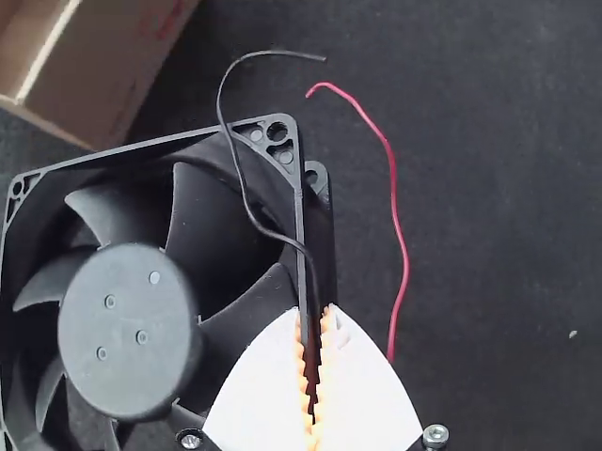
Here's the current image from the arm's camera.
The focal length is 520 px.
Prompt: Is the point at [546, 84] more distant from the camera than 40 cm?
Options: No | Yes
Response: No

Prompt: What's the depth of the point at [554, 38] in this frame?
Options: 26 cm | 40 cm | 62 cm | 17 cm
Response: 26 cm

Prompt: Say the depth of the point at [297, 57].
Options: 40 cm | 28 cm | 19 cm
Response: 28 cm

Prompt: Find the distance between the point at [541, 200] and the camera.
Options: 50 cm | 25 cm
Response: 25 cm

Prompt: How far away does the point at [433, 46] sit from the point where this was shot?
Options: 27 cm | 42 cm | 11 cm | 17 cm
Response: 27 cm

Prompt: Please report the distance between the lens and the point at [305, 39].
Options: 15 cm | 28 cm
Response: 28 cm

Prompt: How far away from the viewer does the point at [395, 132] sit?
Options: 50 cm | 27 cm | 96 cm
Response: 27 cm

